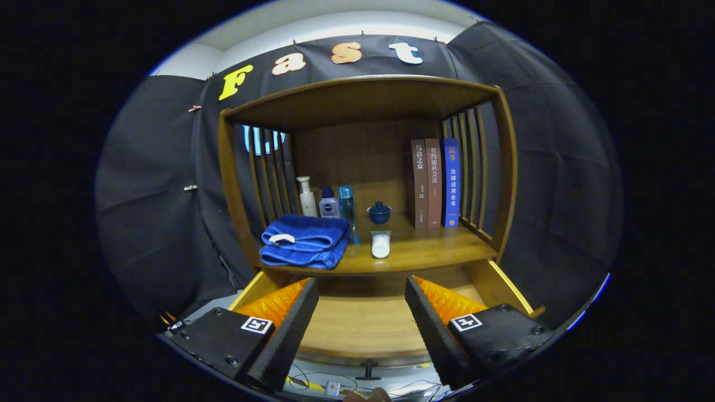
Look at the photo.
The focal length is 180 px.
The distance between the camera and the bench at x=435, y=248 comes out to 36.9 cm.
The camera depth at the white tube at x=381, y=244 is 36.0 cm.
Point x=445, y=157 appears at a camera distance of 41.6 cm.
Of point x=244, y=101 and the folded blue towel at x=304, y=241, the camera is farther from point x=244, y=101.
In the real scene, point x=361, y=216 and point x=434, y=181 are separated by 29.4 cm, point to point.
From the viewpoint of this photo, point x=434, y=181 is 43.9 cm away.
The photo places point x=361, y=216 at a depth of 63.5 cm.
